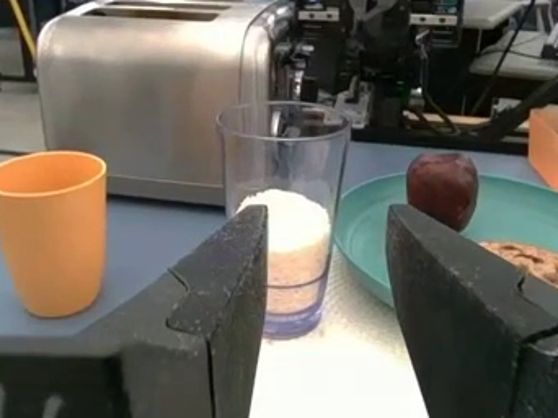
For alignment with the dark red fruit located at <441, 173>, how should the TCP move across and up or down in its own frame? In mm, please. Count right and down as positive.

[129, 125]

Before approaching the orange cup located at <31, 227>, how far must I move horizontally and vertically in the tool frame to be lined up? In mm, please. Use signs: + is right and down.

[-176, 114]

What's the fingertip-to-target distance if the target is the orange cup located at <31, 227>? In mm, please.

299

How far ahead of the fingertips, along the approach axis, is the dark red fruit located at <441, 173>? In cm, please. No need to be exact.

33

